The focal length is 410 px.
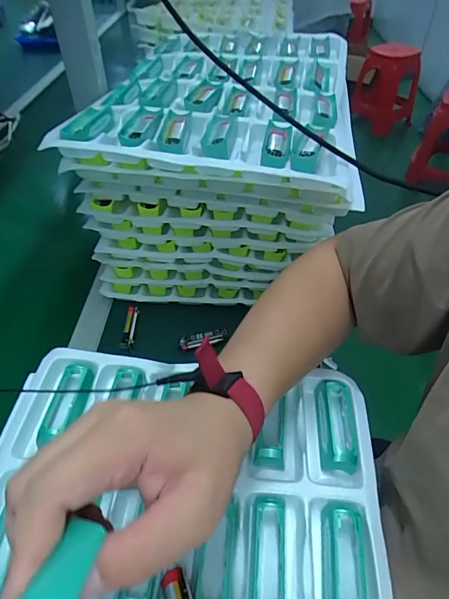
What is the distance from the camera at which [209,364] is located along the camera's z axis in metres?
0.255

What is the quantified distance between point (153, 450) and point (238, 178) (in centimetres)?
29.9

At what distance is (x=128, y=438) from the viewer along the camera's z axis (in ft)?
0.604

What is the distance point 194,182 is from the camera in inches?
17.10

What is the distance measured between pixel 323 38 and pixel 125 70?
119.5cm

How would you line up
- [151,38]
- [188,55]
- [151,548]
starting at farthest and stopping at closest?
[151,38], [188,55], [151,548]

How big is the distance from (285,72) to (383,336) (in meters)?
0.441

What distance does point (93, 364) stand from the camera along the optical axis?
1.328 ft

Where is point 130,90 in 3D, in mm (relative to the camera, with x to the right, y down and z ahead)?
(-125, -278, 539)

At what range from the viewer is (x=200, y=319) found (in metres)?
0.586

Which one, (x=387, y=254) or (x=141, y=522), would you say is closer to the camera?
(x=141, y=522)

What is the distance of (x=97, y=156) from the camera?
41.8 cm

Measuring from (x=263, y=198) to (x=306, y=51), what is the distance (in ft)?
1.306

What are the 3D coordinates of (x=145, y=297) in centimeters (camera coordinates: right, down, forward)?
(-11.4, -0.3, 59.0)

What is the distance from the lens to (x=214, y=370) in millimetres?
259

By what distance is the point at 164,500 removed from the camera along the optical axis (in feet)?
0.614

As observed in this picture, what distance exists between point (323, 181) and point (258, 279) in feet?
0.647

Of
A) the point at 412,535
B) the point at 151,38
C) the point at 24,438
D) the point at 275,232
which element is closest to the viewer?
the point at 412,535

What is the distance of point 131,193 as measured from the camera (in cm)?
48.8

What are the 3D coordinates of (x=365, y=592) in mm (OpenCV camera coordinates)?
(98, 204, 282)

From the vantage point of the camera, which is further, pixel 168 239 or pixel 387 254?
pixel 168 239

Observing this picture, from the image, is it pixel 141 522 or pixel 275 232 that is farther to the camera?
pixel 275 232

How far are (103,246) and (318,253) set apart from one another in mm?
295
